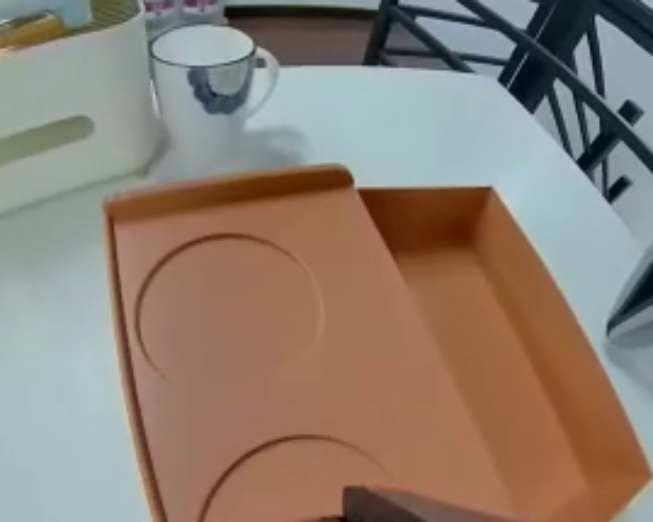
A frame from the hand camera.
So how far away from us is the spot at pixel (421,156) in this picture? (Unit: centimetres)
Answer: 37.2
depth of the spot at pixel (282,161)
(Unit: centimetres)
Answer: 32.3
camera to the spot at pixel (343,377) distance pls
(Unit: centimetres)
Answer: 15.0
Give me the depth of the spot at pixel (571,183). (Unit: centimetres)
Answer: 42.2
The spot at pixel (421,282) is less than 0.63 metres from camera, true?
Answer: Yep
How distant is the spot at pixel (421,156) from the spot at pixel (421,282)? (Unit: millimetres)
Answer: 163
